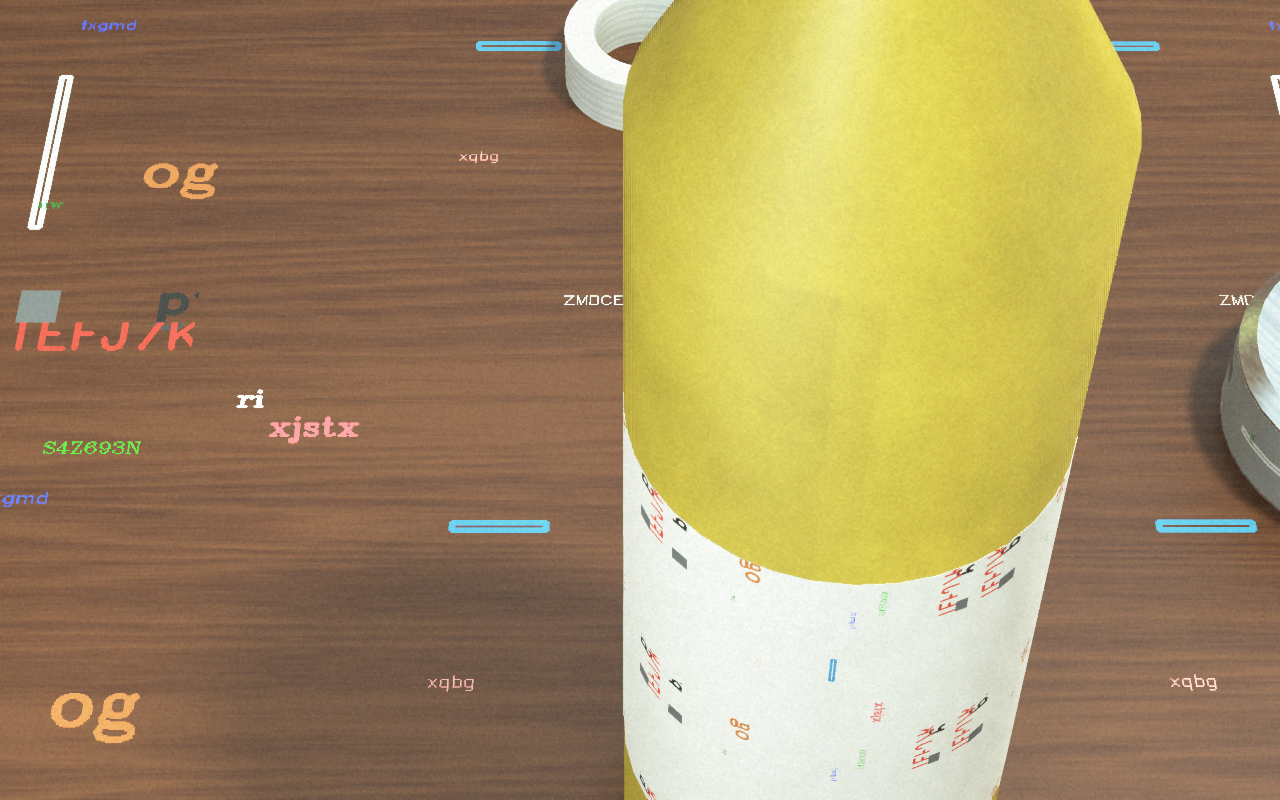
Operator: Estimate depth: the surface at x=609, y=30. Answer in m. Use a full sentence.
Robot: As far as I can tell, the surface at x=609, y=30 is 0.765 m from the camera.
Operator: Estimate depth: the surface at x=422, y=747. Answer in m. Use a full sentence.
Robot: As far as I can tell, the surface at x=422, y=747 is 0.611 m from the camera.
Operator: Estimate depth: the surface at x=785, y=481. Answer in m. Use a full sentence.
Robot: As far as I can tell, the surface at x=785, y=481 is 0.434 m from the camera.
Operator: Estimate depth: the surface at x=947, y=546. Answer in m. Use a full sentence.
Robot: As far as I can tell, the surface at x=947, y=546 is 0.449 m from the camera.
Operator: Estimate depth: the surface at x=873, y=621. Answer in m. Use a full sentence.
Robot: As far as I can tell, the surface at x=873, y=621 is 0.463 m from the camera.
